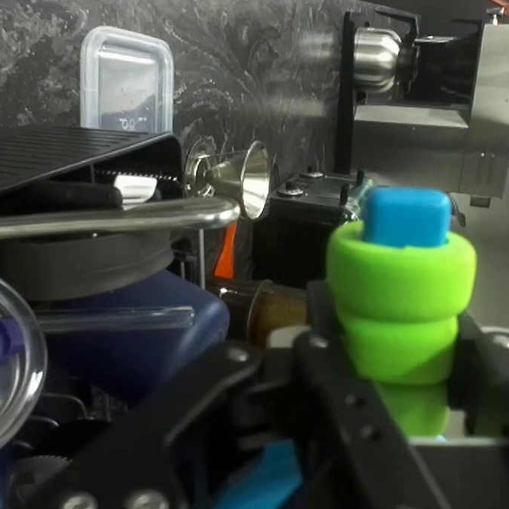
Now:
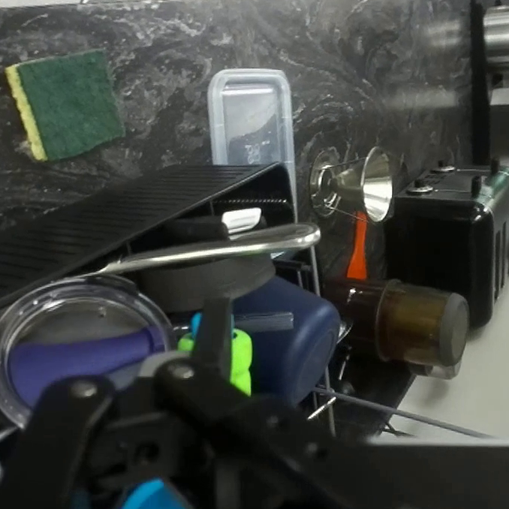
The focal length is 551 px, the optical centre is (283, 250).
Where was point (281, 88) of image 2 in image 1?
[164, 62]
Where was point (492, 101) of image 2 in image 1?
[356, 116]
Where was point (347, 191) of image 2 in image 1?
[222, 184]
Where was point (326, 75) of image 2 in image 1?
[210, 59]
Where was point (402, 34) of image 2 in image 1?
[284, 34]
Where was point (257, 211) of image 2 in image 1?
[152, 181]
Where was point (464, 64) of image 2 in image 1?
[334, 76]
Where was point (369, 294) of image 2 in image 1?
[242, 294]
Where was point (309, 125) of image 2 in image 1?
[189, 109]
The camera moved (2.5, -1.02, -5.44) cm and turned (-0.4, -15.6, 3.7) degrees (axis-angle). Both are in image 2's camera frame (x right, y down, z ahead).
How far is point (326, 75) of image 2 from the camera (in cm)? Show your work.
In image 1: (210, 59)
Lens distortion: small
Corrected for the turn = (210, 59) rotated by (0.4, 15.6, -3.7) degrees = (348, 55)
Disparity in x = 348 - 326 = 22 px
Pixels from centre = 348 - 283 = 65 px
Depth = (focal length * move right - pixels from centre * move ahead) / disparity = (551 * 2.5 - 65 * (-5.44)) / 22 = (1377.5 - (-353.6)) / 22 = 1731.1 / 22 = 78.7 cm
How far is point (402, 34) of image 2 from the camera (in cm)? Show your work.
In image 1: (284, 34)
Lens distortion: small
Corrected for the turn = (284, 34) rotated by (0.4, 15.6, -3.7) degrees = (423, 17)
Disparity in x = 423 - 402 = 21 px
Pixels from centre = 423 - 283 = 140 px
Depth = (focal length * move right - pixels from centre * move ahead) / disparity = (551 * 2.5 - 140 * (-5.44)) / 21 = (1377.5 - (-761.6)) / 21 = 2139.1 / 21 = 101.9 cm
